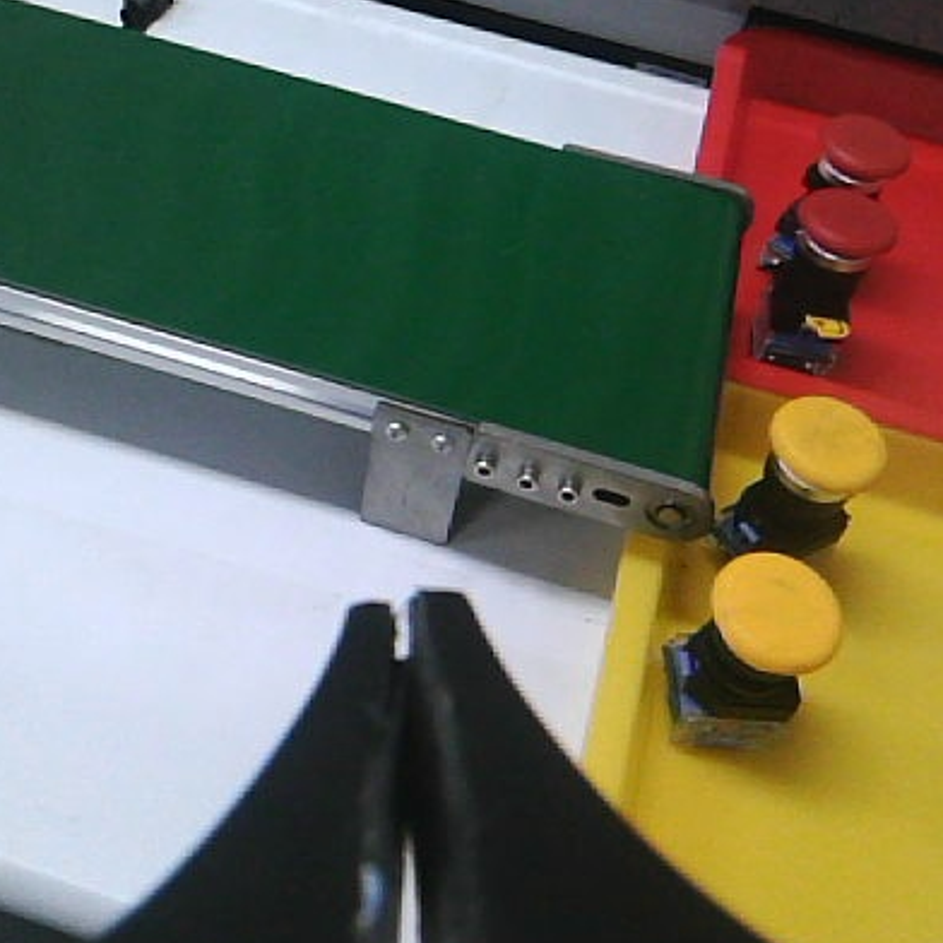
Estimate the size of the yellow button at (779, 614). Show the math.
Physical span: about 3.6 cm
Endpoints: (713, 614), (840, 614)
Span in pixels = 840 - 713 = 127 px
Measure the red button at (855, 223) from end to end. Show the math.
Physical span: about 3.7 cm
Endpoints: (799, 223), (896, 223)
Span in pixels = 896 - 799 = 97 px
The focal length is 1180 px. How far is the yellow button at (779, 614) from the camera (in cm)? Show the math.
Depth = focal length * physical span / span in pixels = 1180 * 3.6 / 127 = 33.4 cm
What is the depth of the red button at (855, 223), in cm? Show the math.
Depth = focal length * physical span / span in pixels = 1180 * 3.7 / 97 = 45.0 cm
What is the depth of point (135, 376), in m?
0.471
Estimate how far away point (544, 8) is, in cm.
64.0
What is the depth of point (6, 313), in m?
0.406
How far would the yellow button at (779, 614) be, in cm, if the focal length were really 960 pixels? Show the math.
Depth = focal length * physical span / span in pixels = 960 * 3.6 / 127 = 27.2 cm
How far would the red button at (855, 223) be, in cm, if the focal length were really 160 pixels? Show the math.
Depth = focal length * physical span / span in pixels = 160 * 3.7 / 97 = 6.1 cm
